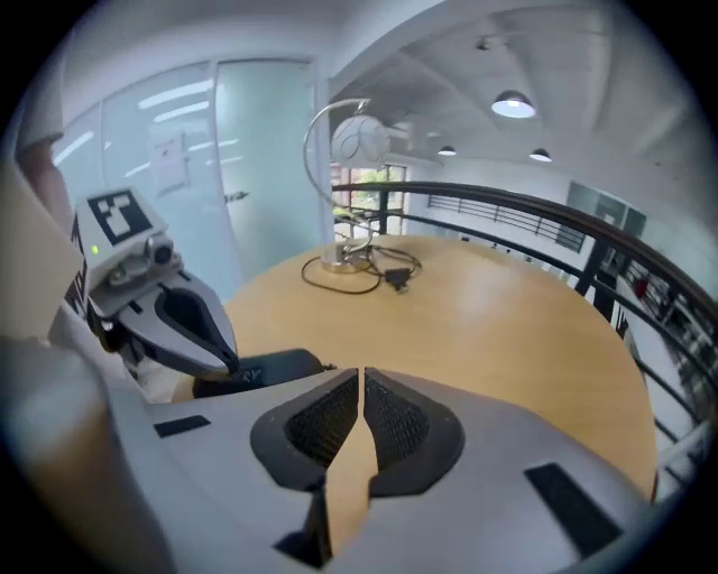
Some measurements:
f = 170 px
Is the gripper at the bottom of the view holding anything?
No, its fingers are closed with nothing visible between them.

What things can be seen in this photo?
A round wooden table, a lamp with a cord and plug, a black object, two grippers, a dark railing, glass panels, a door and hanging ceiling lights are in view.

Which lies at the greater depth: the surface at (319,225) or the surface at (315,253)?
I think the surface at (319,225).

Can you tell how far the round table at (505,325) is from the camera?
It's about 9.7 inches away.

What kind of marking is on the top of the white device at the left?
A black and white square marker

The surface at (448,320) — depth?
Maybe 10.8 inches.

